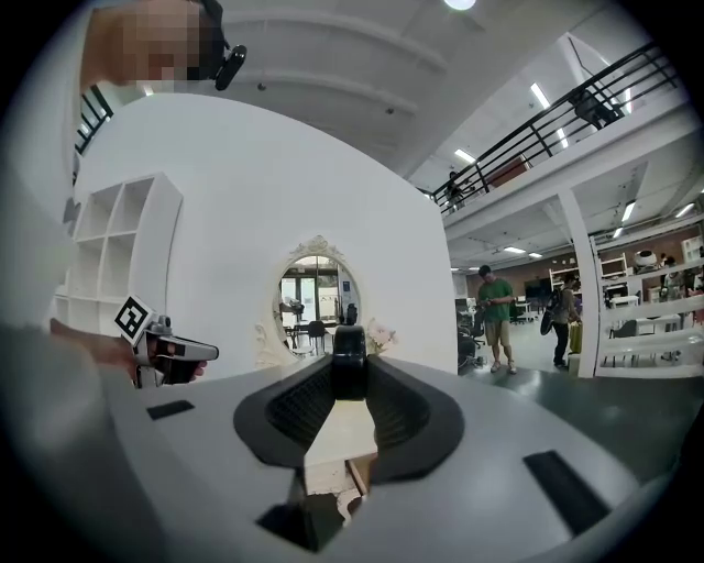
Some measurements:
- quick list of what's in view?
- A gripper with black jaws, an ornate mirror, flowers, a white cubby shelf, a hand-held device with a square marker, a railing and several people.
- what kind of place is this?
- It's a large indoor workspace with an upper level and ceiling lights.
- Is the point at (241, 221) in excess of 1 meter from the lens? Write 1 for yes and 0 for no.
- 0
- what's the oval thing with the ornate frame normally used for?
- checking your reflection
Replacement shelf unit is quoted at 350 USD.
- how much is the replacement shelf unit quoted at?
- It's quoted at 350 USD.
